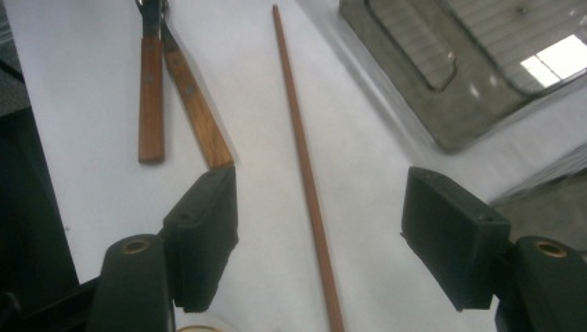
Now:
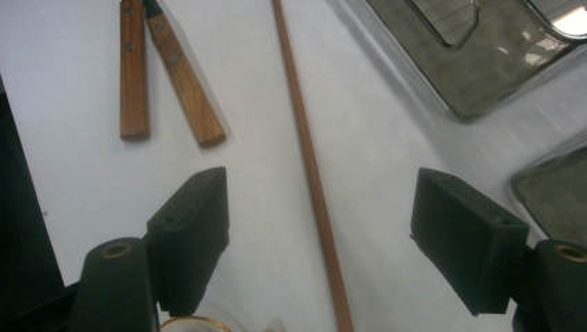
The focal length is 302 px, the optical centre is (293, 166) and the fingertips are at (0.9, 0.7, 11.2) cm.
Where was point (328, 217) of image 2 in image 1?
[325, 237]
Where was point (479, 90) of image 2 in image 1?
[459, 127]
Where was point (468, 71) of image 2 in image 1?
[450, 110]
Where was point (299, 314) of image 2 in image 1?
[297, 326]
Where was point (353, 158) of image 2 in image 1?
[348, 184]
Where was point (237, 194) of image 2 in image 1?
[243, 215]
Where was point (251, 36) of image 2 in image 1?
[258, 71]
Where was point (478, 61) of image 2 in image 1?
[457, 102]
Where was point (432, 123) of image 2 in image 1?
[420, 154]
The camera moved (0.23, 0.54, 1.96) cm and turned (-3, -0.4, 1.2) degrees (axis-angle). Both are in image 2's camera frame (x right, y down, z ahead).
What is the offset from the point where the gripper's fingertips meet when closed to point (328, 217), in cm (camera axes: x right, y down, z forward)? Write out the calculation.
In image 1: (325, 237)
Lens distortion: small
Without the rotation = (325, 237) rotated by (3, 0.4, -1.2) degrees = (328, 220)
Parallax in y = 220 - 217 = 3 px, too small to triangulate
Depth: about 16.8 cm
Right of the camera = (x - centre x) * depth / focal length = (328 - 293) * 16.8 / 302 = 1.9 cm
Down from the camera = (y - centre y) * depth / focal length = (217 - 166) * 16.8 / 302 = 2.8 cm
From the fingertips = (right, down, depth) - fingertips = (1.9, 2.8, 16.8) - (0.9, 0.7, 11.2) = (1.0, 2.1, 5.6) cm
Between the fingers? no
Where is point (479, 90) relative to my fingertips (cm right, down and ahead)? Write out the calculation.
In image 1: (459, 127)
Lens distortion: small
Without the rotation = (459, 127) rotated by (3, 0.4, -1.2) degrees = (462, 107)
Parallax in x = 462 - 479 = -17 px
Pixels from centre = 462 - 293 = 169 px
Depth = (focal length * move right - pixels from centre * move ahead) / parallax = (302 * 0.23 - 169 * 1.96) / (-17) = (69.46 - 331.24) / (-17) = -261.78 / (-17) = 15.4 cm
Right of the camera = (x - centre x) * depth / focal length = (479 - 293) * 15.4 / 302 = 9.5 cm
Down from the camera = (y - centre y) * depth / focal length = (90 - 166) * 15.4 / 302 = -3.9 cm
From the fingertips = (right, down, depth) - fingertips = (9.5, -3.9, 15.4) - (0.9, 0.7, 11.2) = (8.6, -4.6, 4.2) cm
Between the fingers? no
